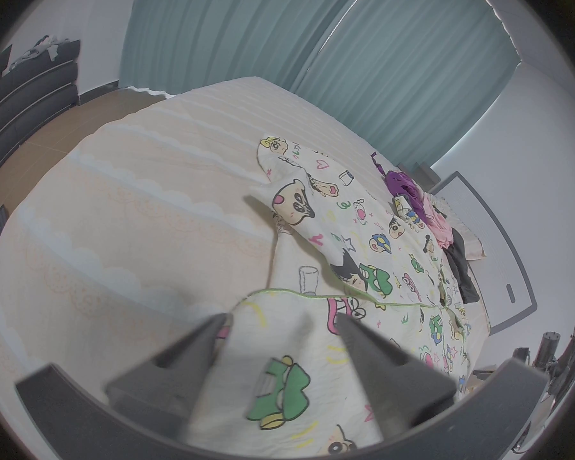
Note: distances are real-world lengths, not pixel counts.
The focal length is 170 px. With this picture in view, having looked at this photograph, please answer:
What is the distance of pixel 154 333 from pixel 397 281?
26.0cm

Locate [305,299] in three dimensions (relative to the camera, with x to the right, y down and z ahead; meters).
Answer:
(0.013, 0.050, 0.112)

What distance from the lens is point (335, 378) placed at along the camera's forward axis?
0.09 m

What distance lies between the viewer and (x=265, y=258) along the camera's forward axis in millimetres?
128

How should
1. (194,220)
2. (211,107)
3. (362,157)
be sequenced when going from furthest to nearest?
(362,157) → (211,107) → (194,220)

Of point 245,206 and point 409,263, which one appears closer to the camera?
point 245,206

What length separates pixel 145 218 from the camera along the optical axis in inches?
3.77

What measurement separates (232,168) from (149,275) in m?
0.14

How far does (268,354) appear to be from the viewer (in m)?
0.08

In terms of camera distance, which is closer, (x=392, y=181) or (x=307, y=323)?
(x=307, y=323)

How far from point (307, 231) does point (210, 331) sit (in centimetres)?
9.5

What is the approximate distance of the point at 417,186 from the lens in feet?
1.79

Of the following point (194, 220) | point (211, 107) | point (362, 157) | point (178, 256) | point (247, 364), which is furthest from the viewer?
point (362, 157)

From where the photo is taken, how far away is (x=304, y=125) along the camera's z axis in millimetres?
439

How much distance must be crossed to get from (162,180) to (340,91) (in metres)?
1.53

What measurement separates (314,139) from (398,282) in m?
0.37

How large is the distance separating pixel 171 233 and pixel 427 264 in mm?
426

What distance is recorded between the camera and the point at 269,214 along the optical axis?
16.0 centimetres

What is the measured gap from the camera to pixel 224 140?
202 millimetres

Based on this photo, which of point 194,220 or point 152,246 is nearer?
point 152,246

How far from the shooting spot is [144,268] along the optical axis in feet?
0.26

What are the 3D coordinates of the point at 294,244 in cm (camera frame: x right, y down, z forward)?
(0.5, 1.2, 13.6)

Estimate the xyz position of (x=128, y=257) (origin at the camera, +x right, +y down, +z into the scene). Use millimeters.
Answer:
(-98, 17, 77)
